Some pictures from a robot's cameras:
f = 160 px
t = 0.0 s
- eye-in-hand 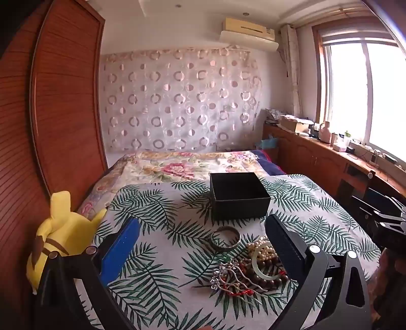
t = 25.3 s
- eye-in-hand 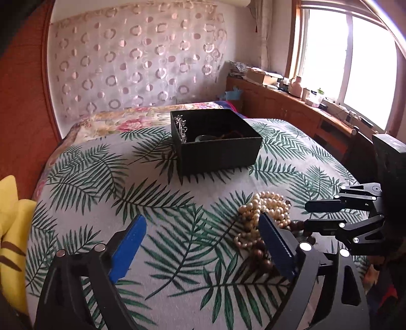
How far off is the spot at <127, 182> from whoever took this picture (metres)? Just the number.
0.22
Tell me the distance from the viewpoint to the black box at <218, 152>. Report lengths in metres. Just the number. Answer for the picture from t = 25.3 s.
0.22
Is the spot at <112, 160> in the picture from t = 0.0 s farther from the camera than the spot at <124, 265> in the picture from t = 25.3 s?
yes
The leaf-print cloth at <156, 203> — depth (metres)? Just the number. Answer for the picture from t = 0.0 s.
0.40
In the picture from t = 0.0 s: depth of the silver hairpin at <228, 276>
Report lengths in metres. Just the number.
0.22
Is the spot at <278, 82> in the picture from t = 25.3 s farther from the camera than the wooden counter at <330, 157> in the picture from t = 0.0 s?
yes
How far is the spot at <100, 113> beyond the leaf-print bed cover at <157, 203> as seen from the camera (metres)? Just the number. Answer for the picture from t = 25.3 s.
0.88
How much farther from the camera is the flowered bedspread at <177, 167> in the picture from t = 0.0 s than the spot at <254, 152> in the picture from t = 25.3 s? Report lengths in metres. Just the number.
1.06
